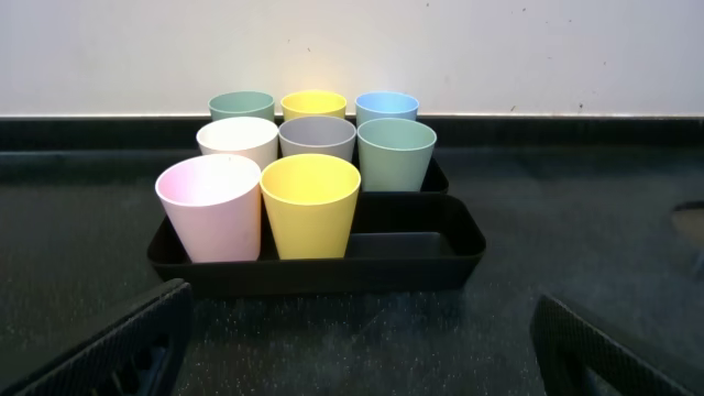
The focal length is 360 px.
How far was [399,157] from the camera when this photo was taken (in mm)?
316

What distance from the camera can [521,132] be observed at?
50.2 centimetres

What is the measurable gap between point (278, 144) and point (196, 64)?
0.196 m

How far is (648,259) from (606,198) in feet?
0.363

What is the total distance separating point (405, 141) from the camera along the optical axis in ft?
1.214

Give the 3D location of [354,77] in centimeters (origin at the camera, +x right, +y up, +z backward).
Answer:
(1.4, 15.6, -45.9)

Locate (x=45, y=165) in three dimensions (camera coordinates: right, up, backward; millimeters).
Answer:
(-394, 44, -466)

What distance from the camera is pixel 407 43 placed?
443 mm

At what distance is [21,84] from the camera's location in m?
0.452

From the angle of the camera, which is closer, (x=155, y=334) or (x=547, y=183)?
(x=155, y=334)

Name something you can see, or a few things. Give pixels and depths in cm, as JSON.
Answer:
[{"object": "pink cup", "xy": [211, 207], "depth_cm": 23.7}, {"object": "yellow cup", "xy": [311, 206], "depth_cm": 23.9}, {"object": "tray", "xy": [441, 259], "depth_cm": 26.5}]

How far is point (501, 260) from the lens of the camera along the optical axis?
1.085ft

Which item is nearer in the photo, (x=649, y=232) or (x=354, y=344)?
(x=354, y=344)

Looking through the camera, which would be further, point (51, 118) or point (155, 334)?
point (51, 118)

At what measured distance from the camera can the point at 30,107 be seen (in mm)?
469

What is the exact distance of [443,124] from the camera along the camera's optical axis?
1.601ft

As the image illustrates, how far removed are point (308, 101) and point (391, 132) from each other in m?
0.127
